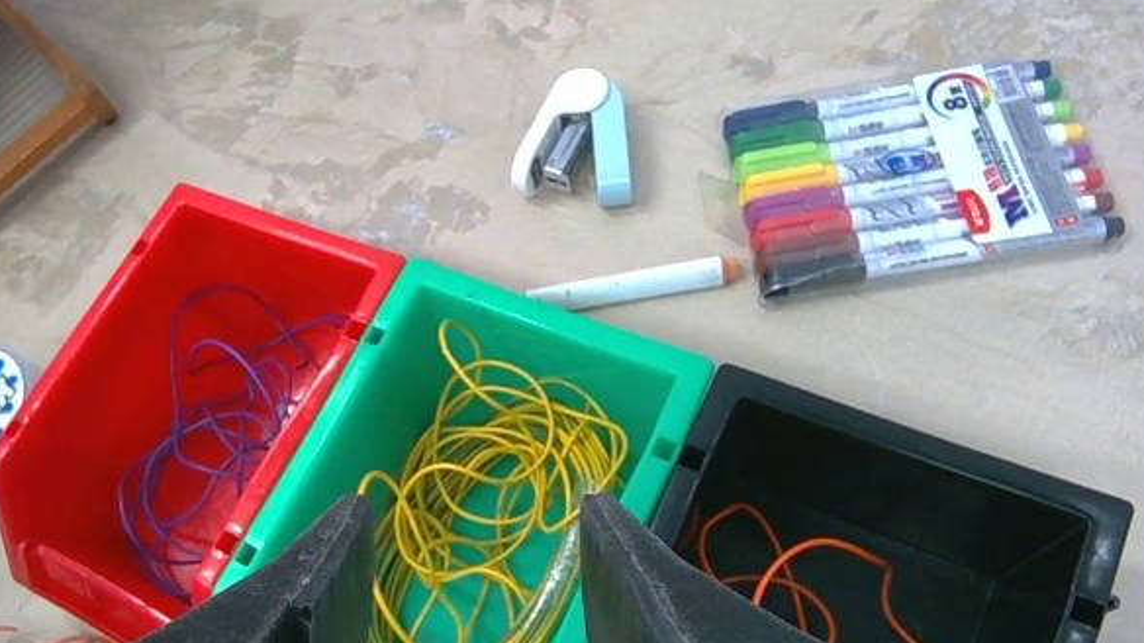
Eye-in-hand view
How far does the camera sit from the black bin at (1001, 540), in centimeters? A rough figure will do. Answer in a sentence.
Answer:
Along the camera's viewing axis, the black bin at (1001, 540) is 27 cm out.
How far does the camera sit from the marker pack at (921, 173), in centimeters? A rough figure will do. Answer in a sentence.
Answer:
Along the camera's viewing axis, the marker pack at (921, 173) is 36 cm out.
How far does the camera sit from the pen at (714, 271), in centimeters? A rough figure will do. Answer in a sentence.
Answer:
Along the camera's viewing axis, the pen at (714, 271) is 37 cm out.
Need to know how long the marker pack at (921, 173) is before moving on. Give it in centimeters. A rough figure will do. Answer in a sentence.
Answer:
Measured end to end, the marker pack at (921, 173) is approximately 16 cm.
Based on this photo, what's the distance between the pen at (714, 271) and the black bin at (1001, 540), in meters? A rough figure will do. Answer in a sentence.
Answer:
A string stretched from the pen at (714, 271) to the black bin at (1001, 540) would measure 0.16 m.
